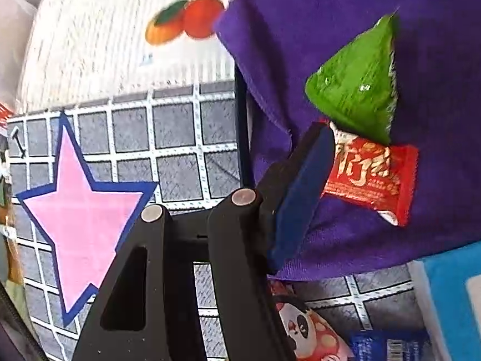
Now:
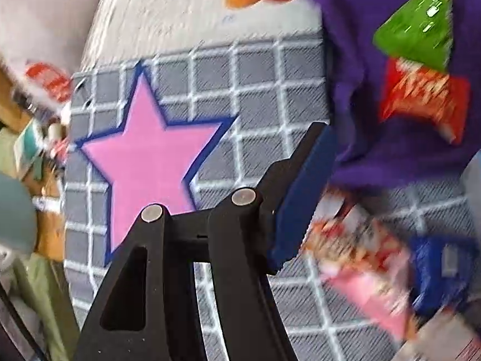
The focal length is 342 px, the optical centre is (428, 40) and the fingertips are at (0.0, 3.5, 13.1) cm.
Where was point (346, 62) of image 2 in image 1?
[268, 126]
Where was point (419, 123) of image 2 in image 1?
[356, 206]
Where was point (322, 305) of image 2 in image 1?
out of view
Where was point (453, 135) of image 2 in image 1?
[396, 221]
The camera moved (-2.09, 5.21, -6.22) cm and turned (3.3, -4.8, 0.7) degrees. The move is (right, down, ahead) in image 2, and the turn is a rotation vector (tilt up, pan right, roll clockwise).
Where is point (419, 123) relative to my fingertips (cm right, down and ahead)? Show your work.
Same point in image 1: (356, 206)
Lens distortion: too large to triangulate
Depth by eye ~ 25.6 cm
Right of the camera = (x - centre x) * depth / focal length = (419 - 428) * 25.6 / 342 = -0.7 cm
Down from the camera = (y - centre y) * depth / focal length = (123 - 40) * 25.6 / 342 = 6.2 cm
Offset = (right, down, depth) - fingertips = (-0.7, 6.2, 25.6) - (0.0, 3.5, 13.1) = (-0.7, 2.7, 12.5) cm
Would the fingertips close on that exact spot? no
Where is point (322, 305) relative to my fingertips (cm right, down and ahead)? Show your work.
Same point in image 1: out of view, so can't triangulate
Depth by eye ~ 17.2 cm
Right of the camera ~ -7.2 cm
Down from the camera ~ 17.9 cm
Offset = (right, down, depth) - fingertips = (-7.2, 17.9, 17.2) - (0.0, 3.5, 13.1) = (-7.2, 14.4, 4.1) cm
Would the fingertips close on that exact spot? no
